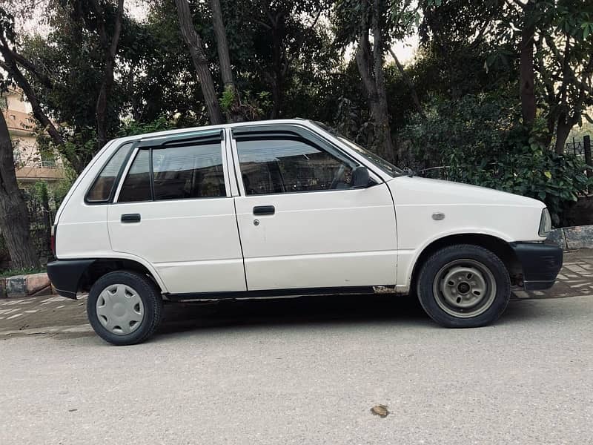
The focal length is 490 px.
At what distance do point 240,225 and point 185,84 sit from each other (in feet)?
41.6

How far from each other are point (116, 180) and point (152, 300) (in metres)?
1.16

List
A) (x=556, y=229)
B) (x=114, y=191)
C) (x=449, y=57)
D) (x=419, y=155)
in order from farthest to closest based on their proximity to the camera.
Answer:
(x=449, y=57)
(x=419, y=155)
(x=556, y=229)
(x=114, y=191)

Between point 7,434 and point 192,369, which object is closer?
point 7,434

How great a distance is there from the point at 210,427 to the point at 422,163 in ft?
24.7

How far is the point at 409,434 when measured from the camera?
8.60ft

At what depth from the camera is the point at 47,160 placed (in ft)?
39.8

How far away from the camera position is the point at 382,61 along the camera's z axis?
12977 mm

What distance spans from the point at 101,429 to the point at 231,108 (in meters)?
6.88

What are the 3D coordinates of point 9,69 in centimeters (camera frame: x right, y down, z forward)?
(-656, -350, 1120)

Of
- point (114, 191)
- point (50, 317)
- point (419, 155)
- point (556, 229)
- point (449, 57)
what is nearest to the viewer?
point (114, 191)

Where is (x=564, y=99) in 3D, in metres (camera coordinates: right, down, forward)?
(4.94, -2.27, 9.03)

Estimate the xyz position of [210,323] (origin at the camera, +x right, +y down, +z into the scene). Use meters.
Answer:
(-0.92, 1.07, 5.20)

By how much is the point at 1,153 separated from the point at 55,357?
497cm

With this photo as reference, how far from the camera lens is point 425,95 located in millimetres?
16359

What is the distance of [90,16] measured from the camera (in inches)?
451

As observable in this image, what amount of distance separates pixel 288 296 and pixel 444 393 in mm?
1735

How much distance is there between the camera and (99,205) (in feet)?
14.8

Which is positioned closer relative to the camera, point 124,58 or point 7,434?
point 7,434

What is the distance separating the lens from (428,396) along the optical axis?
9.98ft

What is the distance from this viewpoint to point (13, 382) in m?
3.85

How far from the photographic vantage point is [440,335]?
415cm

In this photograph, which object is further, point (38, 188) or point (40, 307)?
point (38, 188)
